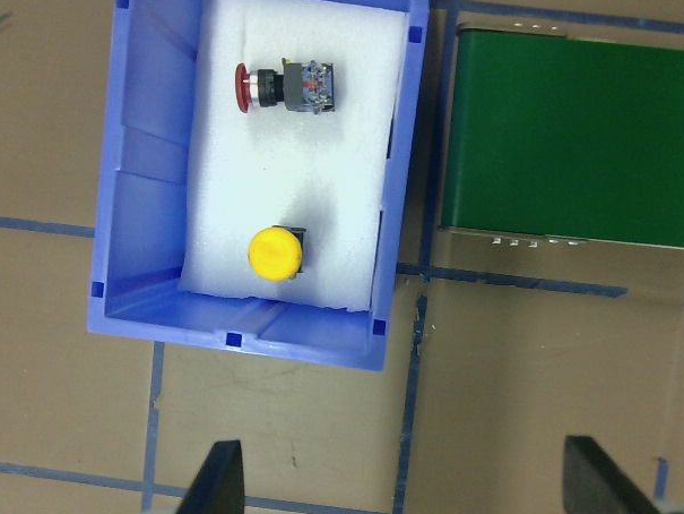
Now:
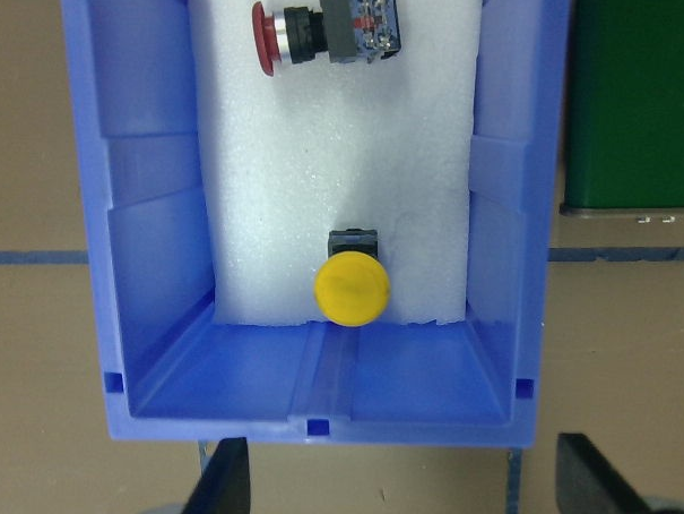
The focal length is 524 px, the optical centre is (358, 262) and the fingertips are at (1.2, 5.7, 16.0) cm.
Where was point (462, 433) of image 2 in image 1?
[334, 354]
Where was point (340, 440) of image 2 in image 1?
[248, 351]
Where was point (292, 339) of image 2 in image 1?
[234, 304]
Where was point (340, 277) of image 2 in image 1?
[267, 242]
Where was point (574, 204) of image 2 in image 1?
[447, 223]
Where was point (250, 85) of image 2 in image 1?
[230, 119]
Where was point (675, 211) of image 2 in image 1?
[514, 234]
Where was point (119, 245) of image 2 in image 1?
[119, 197]
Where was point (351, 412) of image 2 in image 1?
[259, 334]
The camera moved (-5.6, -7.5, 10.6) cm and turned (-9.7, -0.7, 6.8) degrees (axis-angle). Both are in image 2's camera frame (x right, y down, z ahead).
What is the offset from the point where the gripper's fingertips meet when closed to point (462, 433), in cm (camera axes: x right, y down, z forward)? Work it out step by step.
In image 1: (334, 354)
Lens distortion: small
Without the rotation = (334, 354) rotated by (9.7, 0.7, -6.8) degrees = (346, 266)
Disparity in y = 266 - 433 = -167 px
Pixels from centre = 266 - 262 = 4 px
Depth = (focal length · move down - pixels from centre · move ahead) / disparity = (524 · (-7.5) - 4 · 10.6) / (-167) = (-3930 - 42.4) / (-167) = -3972.4 / (-167) = 23.8 cm
Right of the camera = (x - centre x) · depth / focal length = (462 - 358) · 23.8 / 524 = 4.7 cm
Down from the camera = (y - centre y) · depth / focal length = (433 - 262) · 23.8 / 524 = 7.8 cm
From the fingertips = (right, down, depth) - fingertips = (4.7, 7.8, 23.8) - (1.2, 5.7, 16.0) = (3.5, 2.1, 7.8) cm
Is that point where the fingertips would close? no
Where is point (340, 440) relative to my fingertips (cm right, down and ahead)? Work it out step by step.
In image 1: (248, 351)
Lens distortion: small
Without the rotation = (248, 351) rotated by (9.7, 0.7, -6.8) degrees = (262, 273)
Disparity in y = 273 - 440 = -167 px
Pixels from centre = 273 - 262 = 11 px
Depth = (focal length · move down - pixels from centre · move ahead) / disparity = (524 · (-7.5) - 11 · 10.6) / (-167) = (-3930 - 116.6) / (-167) = -4046.6 / (-167) = 24.2 cm
Right of the camera = (x - centre x) · depth / focal length = (340 - 358) · 24.2 / 524 = -0.8 cm
Down from the camera = (y - centre y) · depth / focal length = (440 - 262) · 24.2 / 524 = 8.2 cm
From the fingertips = (right, down, depth) - fingertips = (-0.8, 8.2, 24.2) - (1.2, 5.7, 16.0) = (-2.0, 2.5, 8.2) cm
Is that point where the fingertips would close? no
